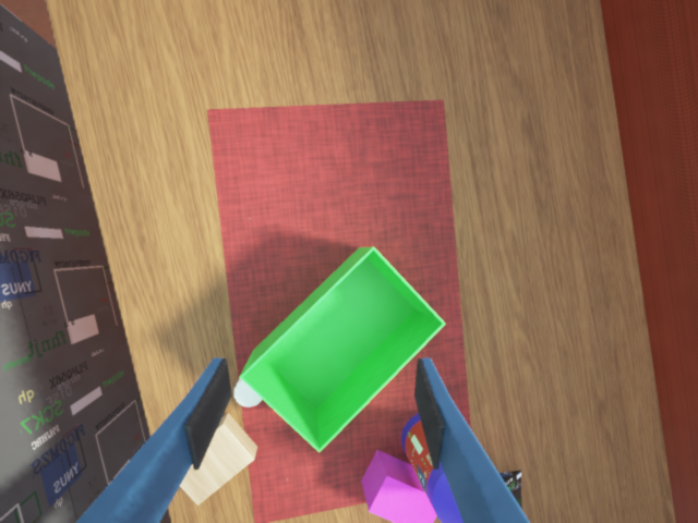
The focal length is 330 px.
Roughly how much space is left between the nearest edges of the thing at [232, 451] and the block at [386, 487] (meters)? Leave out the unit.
0.13
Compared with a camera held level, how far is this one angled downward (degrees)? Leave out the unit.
82
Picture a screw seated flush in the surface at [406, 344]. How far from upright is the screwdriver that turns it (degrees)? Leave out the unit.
90
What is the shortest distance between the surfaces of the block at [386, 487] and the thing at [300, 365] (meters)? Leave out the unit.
0.09
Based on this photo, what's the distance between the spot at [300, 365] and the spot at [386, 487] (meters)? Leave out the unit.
0.16
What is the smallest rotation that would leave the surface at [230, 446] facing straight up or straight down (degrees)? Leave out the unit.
0
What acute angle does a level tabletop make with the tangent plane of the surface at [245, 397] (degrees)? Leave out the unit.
0
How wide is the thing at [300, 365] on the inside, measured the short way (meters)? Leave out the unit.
0.10
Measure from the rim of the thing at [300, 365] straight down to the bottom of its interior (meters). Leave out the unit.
0.08
